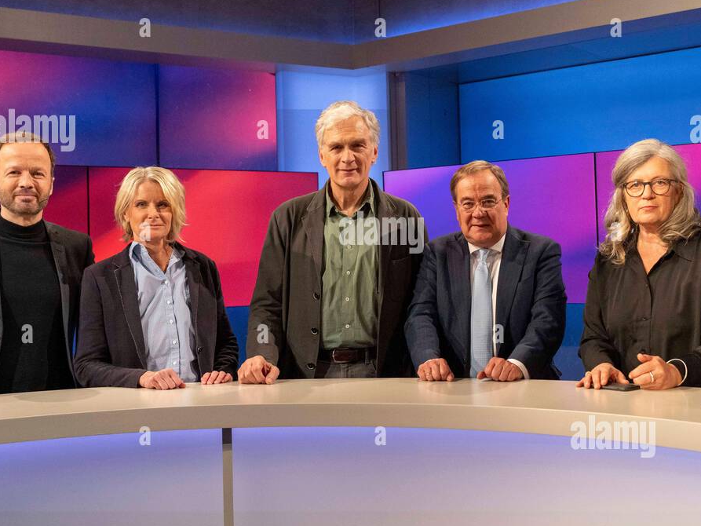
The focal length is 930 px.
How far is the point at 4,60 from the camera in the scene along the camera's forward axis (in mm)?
5801

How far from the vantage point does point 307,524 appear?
2.18 m

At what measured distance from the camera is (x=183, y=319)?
9.51 feet

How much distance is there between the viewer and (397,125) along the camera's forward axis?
6.59 m

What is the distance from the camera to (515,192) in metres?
5.26

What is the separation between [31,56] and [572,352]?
3.79m

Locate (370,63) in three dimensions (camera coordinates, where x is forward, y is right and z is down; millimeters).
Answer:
(6297, 139, -1343)

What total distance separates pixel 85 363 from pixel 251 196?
9.69ft

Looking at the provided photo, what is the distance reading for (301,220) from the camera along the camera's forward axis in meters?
3.01

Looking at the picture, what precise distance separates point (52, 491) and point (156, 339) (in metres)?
0.78

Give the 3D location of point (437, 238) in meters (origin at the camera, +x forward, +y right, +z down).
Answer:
(3.01, 0.28, -0.08)

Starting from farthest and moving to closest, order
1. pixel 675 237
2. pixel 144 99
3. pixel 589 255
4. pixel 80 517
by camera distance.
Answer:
pixel 144 99 → pixel 589 255 → pixel 675 237 → pixel 80 517

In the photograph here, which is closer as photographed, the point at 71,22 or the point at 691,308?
the point at 691,308

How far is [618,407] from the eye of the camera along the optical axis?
79.9 inches

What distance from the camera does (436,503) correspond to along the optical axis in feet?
6.87

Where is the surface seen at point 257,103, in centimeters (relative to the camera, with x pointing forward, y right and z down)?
(660, -66, -113)

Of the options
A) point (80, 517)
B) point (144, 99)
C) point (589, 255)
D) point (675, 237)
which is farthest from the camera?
point (144, 99)

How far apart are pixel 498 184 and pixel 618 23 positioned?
2701 mm

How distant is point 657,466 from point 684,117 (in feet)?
15.6

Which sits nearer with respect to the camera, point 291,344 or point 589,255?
point 291,344

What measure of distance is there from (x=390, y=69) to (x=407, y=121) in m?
0.40

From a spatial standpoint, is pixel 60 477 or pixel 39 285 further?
pixel 39 285

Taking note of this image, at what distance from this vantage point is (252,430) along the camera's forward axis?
7.62 feet
